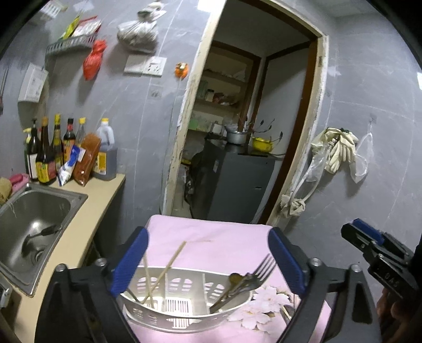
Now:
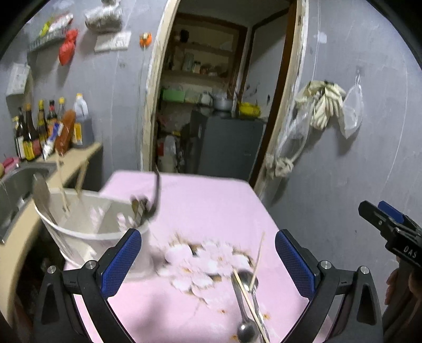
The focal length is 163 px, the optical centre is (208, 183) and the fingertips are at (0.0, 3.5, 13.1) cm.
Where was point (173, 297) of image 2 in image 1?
[245, 334]
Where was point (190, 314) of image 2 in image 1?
out of view
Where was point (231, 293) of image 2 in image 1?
[283, 323]
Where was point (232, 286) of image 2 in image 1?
[282, 318]
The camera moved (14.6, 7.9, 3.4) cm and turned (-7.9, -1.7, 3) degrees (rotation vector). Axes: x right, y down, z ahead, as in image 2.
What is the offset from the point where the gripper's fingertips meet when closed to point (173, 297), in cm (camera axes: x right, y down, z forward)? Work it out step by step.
Match in image 1: (245, 334)
Lens distortion: too large to triangulate
Estimated depth: about 20.5 cm
Right of the camera: about -5.5 cm
Down from the camera: about 17.7 cm
From the fingertips = (right, down, depth) - fingertips = (-5.5, 17.7, 20.5) - (0.0, 3.5, 13.1) = (-5.5, 14.2, 7.4) cm
If I closed now, would that point be between the fingertips? no
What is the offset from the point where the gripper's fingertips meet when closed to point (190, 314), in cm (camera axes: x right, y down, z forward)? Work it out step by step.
Match in image 1: out of view, so can't triangulate
Estimated depth: about 18.3 cm
Right of the camera: about -2.7 cm
Down from the camera: about 19.5 cm
From the fingertips = (right, down, depth) - fingertips = (-2.7, 19.5, 18.3) - (0.0, 3.5, 13.1) = (-2.7, 16.0, 5.2) cm
If I closed now, would that point be between the fingertips? no
